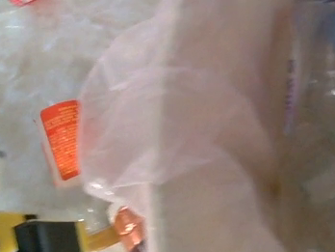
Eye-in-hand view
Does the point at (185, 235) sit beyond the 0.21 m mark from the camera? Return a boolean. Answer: False
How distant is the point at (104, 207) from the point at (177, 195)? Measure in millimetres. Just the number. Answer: 334
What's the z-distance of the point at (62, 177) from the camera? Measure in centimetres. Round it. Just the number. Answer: 37
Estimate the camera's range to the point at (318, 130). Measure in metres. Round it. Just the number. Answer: 0.16
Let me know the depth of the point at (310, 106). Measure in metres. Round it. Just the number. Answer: 0.16
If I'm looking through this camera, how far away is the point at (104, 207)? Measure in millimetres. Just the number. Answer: 414
